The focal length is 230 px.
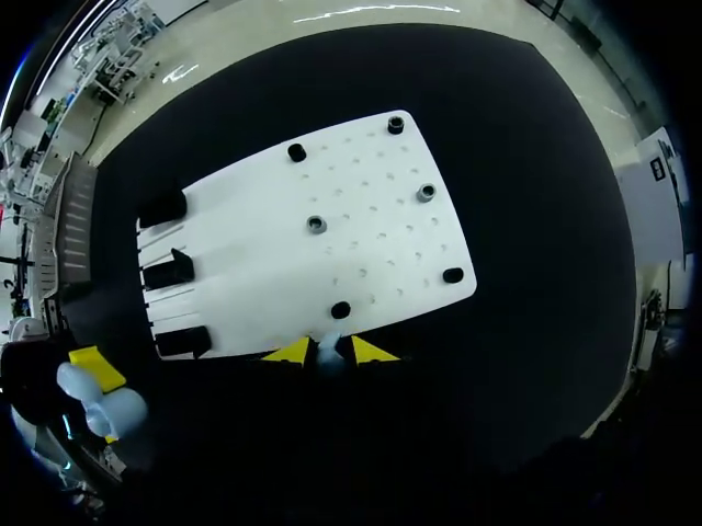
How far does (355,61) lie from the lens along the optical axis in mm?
182

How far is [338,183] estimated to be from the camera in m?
0.16

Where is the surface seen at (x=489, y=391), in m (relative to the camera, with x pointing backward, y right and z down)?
(-0.142, 0.131, 0.117)

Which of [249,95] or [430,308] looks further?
[249,95]

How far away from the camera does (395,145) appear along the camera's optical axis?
0.531 ft

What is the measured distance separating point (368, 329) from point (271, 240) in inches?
3.71

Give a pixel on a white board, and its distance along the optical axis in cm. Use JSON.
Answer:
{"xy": [330, 198], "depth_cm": 16.4}

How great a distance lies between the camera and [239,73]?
19.8cm

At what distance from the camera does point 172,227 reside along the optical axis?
178 mm

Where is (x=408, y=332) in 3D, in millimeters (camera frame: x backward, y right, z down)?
(-155, 51, 55)

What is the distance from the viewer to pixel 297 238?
0.539ft

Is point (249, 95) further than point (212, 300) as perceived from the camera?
Yes

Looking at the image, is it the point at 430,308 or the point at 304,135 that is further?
the point at 304,135

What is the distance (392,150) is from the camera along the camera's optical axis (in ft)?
0.53

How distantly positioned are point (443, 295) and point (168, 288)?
0.23 metres

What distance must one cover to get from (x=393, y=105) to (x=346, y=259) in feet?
0.47

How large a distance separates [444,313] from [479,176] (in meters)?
0.12

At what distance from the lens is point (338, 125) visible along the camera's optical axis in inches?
6.65
